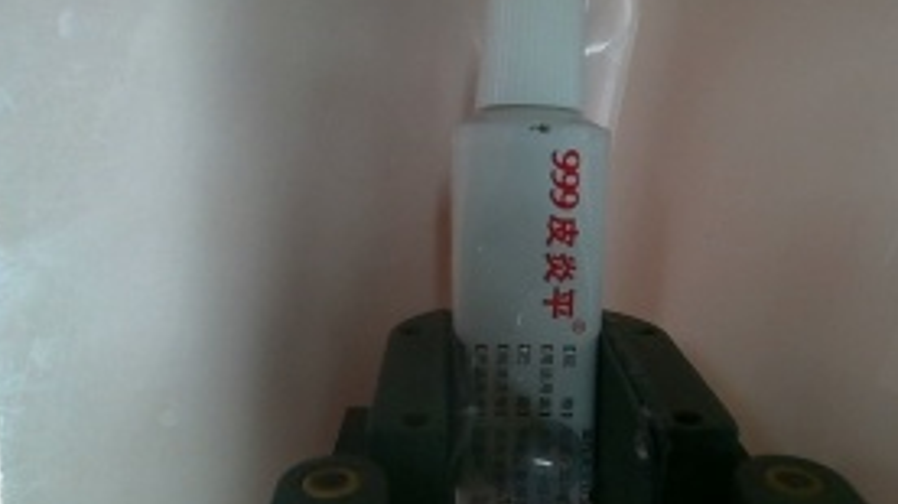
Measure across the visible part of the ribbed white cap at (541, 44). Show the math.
Real size ≈ 1.3 cm
Opposite edges: (487, 42), (581, 46)
Size in pixels = √((581 - 487)² + (46 - 42)²) = 94 px
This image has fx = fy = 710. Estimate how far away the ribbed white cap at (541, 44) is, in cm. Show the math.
Distance = focal length · real size / size in pixels = 710 · 1.3 / 94 = 9.8 cm
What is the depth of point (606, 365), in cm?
9.5
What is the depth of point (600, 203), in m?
0.096
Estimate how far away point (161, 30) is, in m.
0.110
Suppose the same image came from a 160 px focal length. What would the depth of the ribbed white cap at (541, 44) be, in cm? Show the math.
Distance = focal length · real size / size in pixels = 160 · 1.3 / 94 = 2.2 cm
